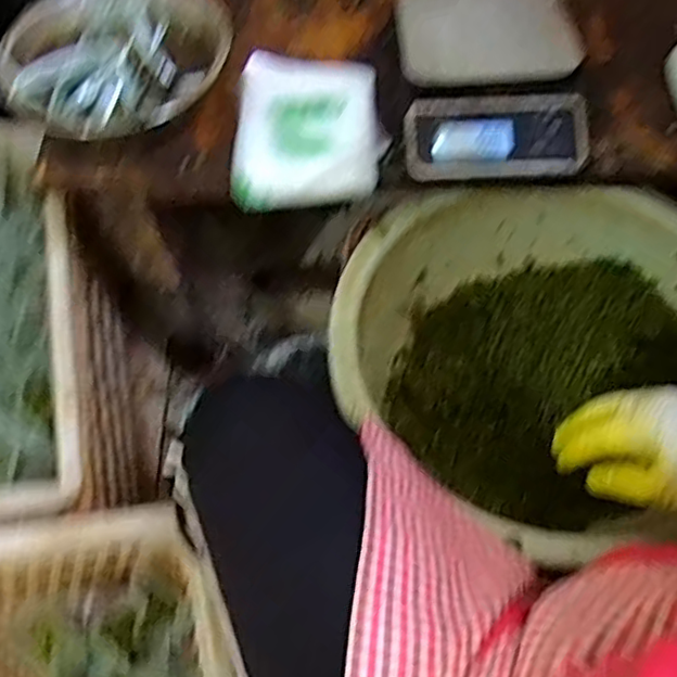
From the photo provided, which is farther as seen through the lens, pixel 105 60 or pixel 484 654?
pixel 105 60

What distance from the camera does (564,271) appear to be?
0.73 m

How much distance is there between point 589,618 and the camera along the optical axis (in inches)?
13.78

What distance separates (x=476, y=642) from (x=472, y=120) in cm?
39.6

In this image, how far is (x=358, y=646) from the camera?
15.08 inches

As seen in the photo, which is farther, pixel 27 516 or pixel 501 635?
pixel 27 516

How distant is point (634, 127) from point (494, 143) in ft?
0.42

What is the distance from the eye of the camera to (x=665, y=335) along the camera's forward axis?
681 mm

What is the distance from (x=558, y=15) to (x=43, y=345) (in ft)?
1.80

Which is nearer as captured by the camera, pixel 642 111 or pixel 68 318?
pixel 642 111

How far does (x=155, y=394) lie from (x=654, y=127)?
68.2 cm

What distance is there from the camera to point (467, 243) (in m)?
0.76

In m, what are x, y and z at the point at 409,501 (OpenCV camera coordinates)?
(0.046, 0.106, 0.451)

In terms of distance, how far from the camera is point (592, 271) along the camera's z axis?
28.08 inches

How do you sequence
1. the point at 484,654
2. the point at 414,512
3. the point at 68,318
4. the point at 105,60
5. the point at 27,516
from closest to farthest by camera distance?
the point at 484,654
the point at 414,512
the point at 27,516
the point at 105,60
the point at 68,318

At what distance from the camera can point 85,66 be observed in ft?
1.95

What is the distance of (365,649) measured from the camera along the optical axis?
0.38m

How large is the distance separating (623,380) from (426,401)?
186 mm

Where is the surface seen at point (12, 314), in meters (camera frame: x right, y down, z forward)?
(-0.318, -0.024, 0.680)

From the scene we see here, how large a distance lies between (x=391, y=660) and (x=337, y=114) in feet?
1.39

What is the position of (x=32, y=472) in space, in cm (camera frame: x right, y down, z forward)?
(-26.8, 11.7, 61.0)

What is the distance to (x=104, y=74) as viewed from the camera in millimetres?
607

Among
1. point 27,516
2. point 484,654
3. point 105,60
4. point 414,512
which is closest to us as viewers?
point 484,654
